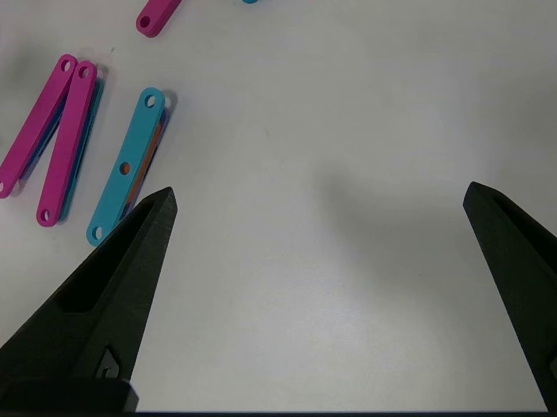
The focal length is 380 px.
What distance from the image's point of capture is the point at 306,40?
244 millimetres

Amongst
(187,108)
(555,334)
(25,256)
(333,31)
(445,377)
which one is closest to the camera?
(555,334)

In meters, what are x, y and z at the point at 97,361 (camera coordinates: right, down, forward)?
(-0.035, 0.030, 0.073)

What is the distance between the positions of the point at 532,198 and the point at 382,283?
90 millimetres

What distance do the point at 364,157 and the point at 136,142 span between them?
0.156m

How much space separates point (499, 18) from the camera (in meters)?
0.206

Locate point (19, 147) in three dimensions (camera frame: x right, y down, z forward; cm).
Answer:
(-20.6, -4.8, 30.6)

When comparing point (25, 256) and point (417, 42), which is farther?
point (25, 256)

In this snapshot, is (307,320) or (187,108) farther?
(187,108)

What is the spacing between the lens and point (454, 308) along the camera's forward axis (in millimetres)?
196

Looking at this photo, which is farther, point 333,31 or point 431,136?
point 333,31

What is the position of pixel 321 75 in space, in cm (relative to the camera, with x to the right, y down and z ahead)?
(2.7, -8.4, 23.7)

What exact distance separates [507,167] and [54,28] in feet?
1.178

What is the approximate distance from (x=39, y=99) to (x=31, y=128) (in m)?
0.024

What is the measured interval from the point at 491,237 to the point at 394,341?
0.122 metres

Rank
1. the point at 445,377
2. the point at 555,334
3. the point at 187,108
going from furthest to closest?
1. the point at 187,108
2. the point at 445,377
3. the point at 555,334

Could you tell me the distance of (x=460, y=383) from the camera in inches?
7.51

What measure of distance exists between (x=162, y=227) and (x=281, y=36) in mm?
184

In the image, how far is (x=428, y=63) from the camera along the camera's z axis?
21.6cm

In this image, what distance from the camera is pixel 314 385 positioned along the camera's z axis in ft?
0.709

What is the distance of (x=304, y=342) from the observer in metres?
0.221

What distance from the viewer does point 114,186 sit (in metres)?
0.269

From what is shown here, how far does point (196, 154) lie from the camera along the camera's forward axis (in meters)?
0.262
